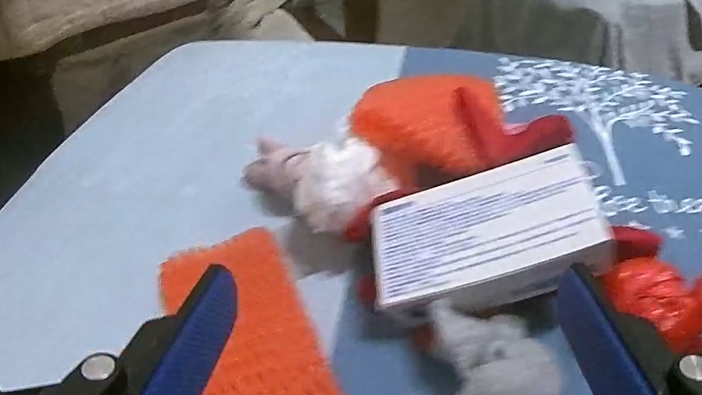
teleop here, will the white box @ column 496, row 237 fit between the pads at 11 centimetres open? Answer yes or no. Yes.
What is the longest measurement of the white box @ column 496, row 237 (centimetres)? 10.1
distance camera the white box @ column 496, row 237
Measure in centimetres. 20.0
